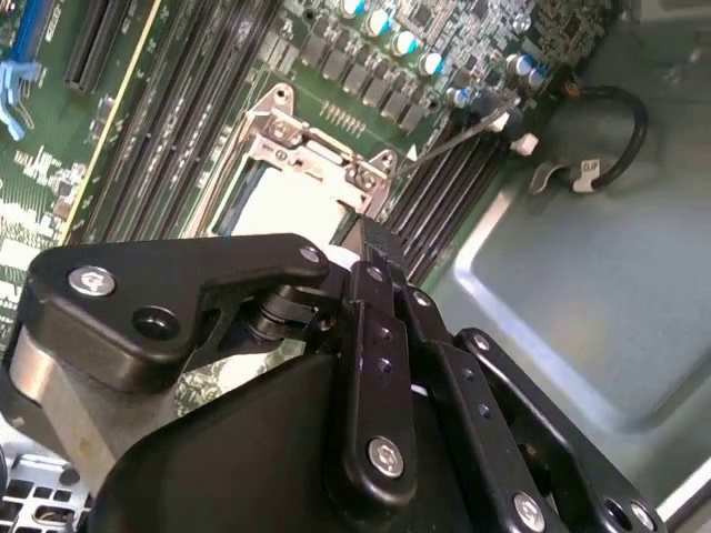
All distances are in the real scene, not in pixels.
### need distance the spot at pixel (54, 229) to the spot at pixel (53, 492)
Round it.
It comes to 0.16 m.

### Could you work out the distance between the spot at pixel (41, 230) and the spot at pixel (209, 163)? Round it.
Around 0.08 m.

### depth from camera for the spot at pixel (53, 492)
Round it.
The spot at pixel (53, 492) sits about 0.25 m away.

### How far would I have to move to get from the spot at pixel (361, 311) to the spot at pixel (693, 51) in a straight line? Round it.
Roughly 0.15 m.

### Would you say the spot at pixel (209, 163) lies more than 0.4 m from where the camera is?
no

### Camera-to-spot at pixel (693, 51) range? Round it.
Close to 0.15 m.

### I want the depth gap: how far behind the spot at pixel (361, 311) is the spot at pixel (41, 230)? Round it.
My estimate is 0.09 m.

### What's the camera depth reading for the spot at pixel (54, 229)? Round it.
Roughly 0.19 m.

